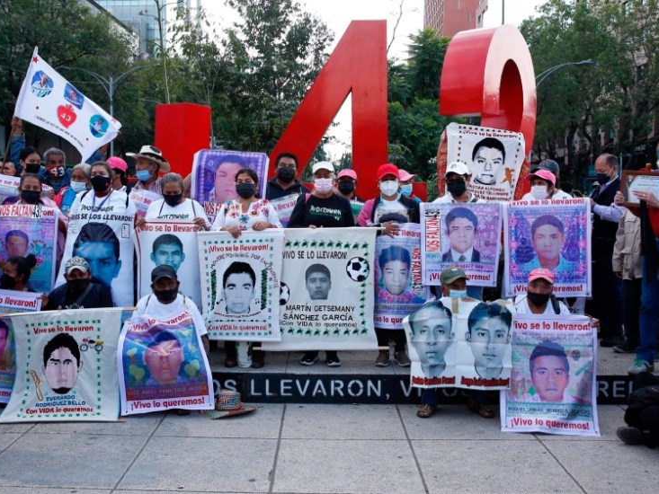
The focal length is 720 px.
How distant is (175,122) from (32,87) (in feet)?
6.27

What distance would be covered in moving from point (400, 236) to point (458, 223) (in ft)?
1.84

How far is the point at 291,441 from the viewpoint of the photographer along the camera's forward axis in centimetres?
535

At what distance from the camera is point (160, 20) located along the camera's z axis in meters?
14.8

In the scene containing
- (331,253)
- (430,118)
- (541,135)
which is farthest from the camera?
(541,135)

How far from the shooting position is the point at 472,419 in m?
5.91

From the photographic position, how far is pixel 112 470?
4733 mm

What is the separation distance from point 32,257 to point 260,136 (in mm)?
12673

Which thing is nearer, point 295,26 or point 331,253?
point 331,253

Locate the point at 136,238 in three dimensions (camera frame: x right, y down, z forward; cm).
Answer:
(-190, -8, 706)

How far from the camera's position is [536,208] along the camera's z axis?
694 centimetres

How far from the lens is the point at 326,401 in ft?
20.8

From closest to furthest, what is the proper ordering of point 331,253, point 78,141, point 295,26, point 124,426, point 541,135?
1. point 124,426
2. point 331,253
3. point 78,141
4. point 295,26
5. point 541,135

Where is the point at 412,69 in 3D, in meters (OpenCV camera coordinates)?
(3.06, -6.58, 26.95)

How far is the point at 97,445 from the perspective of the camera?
521 cm

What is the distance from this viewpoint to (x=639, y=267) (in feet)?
23.5

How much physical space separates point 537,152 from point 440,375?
49485mm

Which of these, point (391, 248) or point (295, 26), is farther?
point (295, 26)

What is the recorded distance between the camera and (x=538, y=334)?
19.0 feet

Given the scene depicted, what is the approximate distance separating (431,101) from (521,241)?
16.9 meters

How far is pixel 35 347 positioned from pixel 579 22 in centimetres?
3597

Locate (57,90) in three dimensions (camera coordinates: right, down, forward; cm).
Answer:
(-337, -194, 883)
